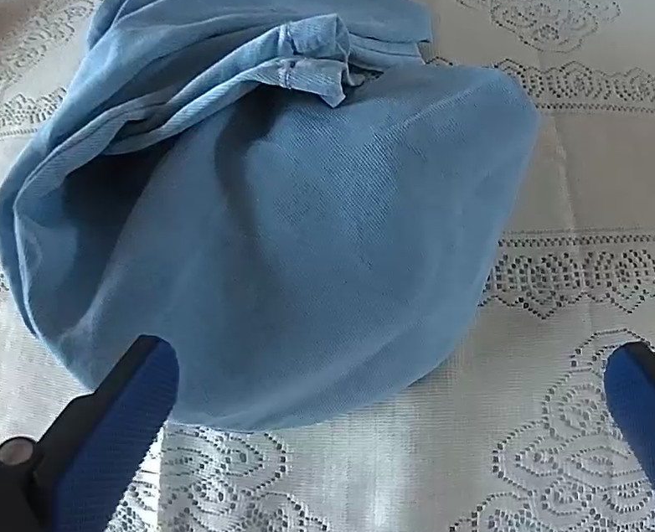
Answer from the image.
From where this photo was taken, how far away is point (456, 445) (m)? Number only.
0.211
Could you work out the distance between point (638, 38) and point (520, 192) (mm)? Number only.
171
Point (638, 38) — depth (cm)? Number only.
29.1
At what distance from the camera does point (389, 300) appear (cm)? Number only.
17.4
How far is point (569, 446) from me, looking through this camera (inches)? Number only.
8.0
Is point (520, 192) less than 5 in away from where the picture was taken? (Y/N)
N
